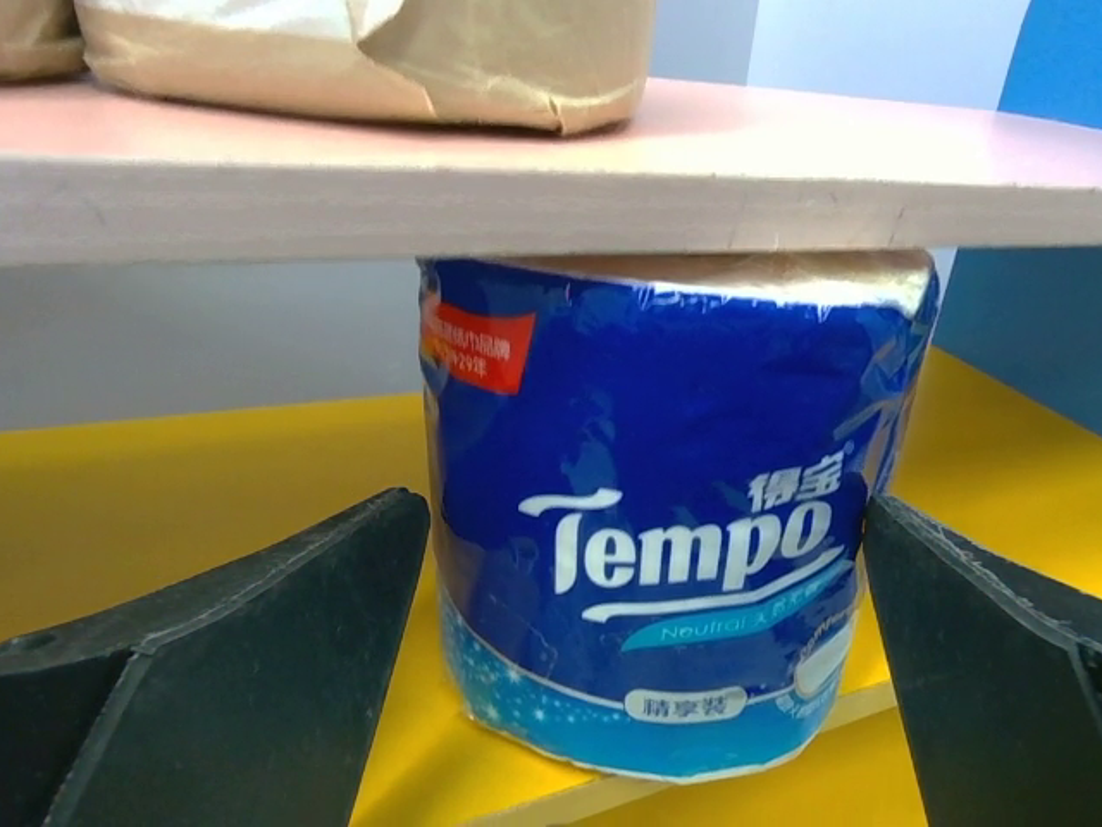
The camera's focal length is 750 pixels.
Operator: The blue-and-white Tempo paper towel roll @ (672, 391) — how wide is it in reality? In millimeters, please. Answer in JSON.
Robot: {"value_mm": 82}
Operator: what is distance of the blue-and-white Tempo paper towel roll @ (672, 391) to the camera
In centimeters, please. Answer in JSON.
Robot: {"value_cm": 11.4}
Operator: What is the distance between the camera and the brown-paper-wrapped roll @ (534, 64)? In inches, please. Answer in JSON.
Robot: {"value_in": 4.3}
